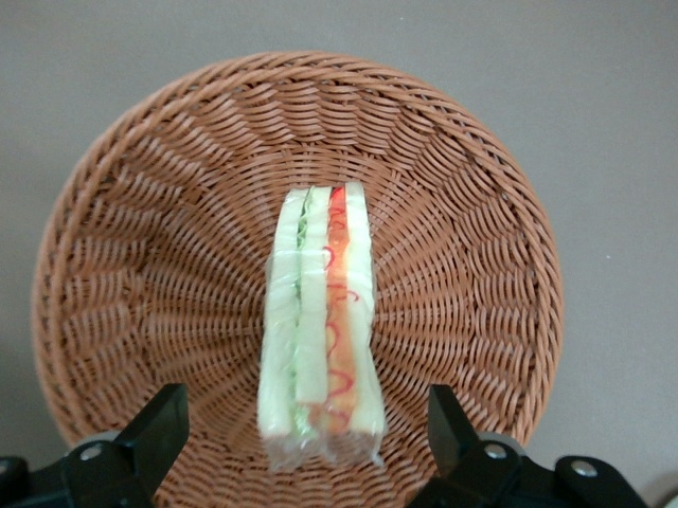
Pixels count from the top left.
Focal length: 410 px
What depth would a depth sensor at the camera report for the sandwich at (321, 328)? Roughly is fine. Say it as you would aloud.
Seven inches
Who's closer to the camera, the point at (296, 159) or the point at (606, 469)?
The point at (606, 469)
What depth does the camera see the point at (399, 419) at? Roughly is fine. Say it as you would aloud.
Eleven inches
I'd like the distance from the camera to the point at (542, 338). Roughly is fine. Say it as you would aloud.
Nine inches
Does the gap between the lens and the point at (79, 406) exceed 4 inches?
Yep
